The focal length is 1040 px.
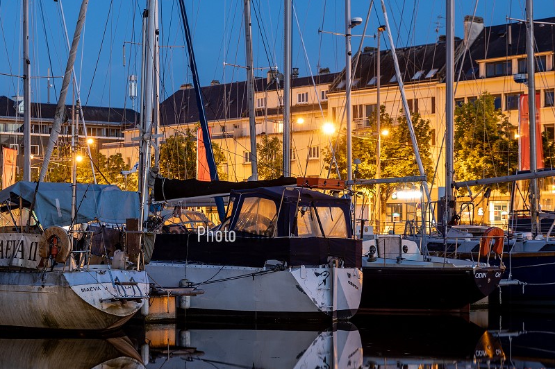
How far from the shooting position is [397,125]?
69.7 metres

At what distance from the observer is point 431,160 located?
70203mm

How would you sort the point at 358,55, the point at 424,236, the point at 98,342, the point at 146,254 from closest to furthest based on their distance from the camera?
1. the point at 98,342
2. the point at 146,254
3. the point at 424,236
4. the point at 358,55

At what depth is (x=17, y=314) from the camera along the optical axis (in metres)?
23.9

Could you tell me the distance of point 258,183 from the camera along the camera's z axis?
92.1ft

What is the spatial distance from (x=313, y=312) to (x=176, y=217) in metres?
7.55

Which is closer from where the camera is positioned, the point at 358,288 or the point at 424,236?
the point at 358,288

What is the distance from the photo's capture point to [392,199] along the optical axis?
232ft

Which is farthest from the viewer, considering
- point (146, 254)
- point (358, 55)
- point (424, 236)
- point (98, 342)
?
point (358, 55)

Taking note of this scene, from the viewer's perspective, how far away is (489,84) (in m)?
78.0

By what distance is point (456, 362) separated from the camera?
2031 centimetres

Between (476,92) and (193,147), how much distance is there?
840 inches

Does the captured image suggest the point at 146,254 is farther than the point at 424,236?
No

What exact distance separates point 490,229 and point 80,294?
16759 millimetres

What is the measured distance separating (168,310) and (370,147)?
135 ft

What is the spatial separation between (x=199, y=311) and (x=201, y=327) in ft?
4.63

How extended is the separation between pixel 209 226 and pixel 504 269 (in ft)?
32.8

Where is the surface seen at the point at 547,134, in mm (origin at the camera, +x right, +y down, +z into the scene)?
(17808, -3299, 70301)

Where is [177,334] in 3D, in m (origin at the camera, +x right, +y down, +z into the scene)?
(-2.43, 3.66, 25.06)

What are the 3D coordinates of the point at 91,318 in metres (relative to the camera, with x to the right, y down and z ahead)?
(-4.26, 3.08, 23.52)

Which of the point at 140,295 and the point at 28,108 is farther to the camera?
the point at 28,108

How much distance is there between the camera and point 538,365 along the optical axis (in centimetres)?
1999

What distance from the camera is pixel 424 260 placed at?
31129mm
